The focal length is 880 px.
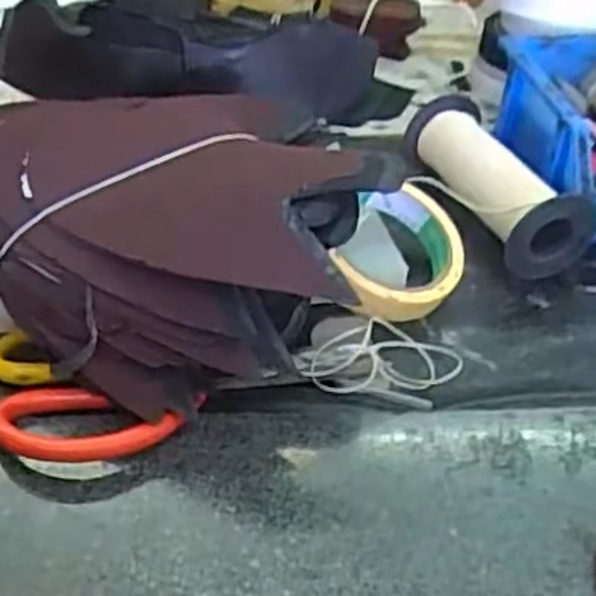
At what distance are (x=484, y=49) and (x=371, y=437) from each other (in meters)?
0.472

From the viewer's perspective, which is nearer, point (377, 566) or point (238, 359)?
point (377, 566)

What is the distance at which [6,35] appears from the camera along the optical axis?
77.0 cm

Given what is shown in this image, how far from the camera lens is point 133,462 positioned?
39.9 cm

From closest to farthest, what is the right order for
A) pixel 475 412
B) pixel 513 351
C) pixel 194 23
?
pixel 475 412 < pixel 513 351 < pixel 194 23

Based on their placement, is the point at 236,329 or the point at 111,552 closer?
the point at 111,552

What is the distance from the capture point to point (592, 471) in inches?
16.58

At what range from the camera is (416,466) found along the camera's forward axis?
0.414 metres

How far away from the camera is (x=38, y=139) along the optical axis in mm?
481

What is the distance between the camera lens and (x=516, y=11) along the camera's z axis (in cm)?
79.6

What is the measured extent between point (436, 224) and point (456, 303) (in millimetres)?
58

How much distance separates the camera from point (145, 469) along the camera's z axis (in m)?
0.398

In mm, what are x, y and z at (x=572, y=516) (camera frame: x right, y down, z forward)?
(119, 96, 397)

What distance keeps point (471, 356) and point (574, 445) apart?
8.8 cm

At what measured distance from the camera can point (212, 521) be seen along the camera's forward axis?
0.377 m

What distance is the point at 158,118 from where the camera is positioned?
0.513 m

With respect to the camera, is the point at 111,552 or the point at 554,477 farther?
the point at 554,477

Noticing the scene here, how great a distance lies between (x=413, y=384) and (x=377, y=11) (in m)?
0.463

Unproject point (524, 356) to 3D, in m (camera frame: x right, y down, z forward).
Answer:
(0.126, 0.033, 0.510)

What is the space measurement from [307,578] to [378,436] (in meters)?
0.093

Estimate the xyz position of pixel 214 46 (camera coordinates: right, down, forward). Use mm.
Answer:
(-65, -193, 677)

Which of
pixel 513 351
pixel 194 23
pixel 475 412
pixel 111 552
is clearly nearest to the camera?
pixel 111 552

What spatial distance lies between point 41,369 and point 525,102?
438mm
